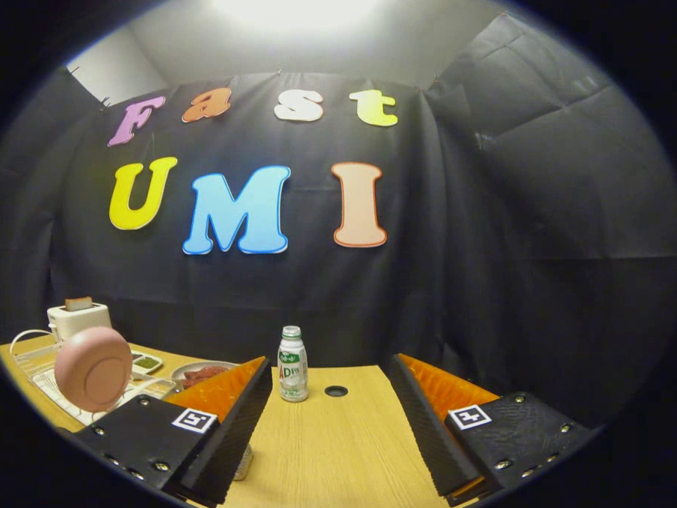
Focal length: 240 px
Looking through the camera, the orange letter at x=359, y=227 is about 68.9 cm away.
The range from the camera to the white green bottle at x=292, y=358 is 42.6 cm.
